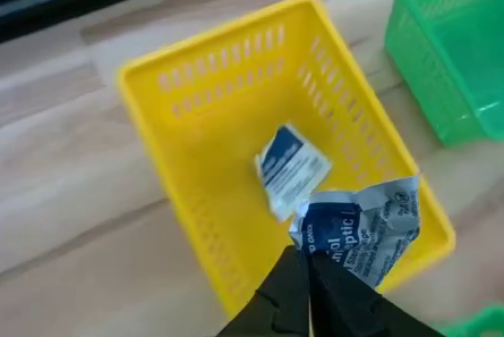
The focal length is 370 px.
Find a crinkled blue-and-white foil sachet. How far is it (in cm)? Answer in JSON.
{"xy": [362, 230], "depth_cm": 10.9}
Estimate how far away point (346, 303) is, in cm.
7.3
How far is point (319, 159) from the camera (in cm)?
22.5
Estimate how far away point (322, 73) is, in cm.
21.5
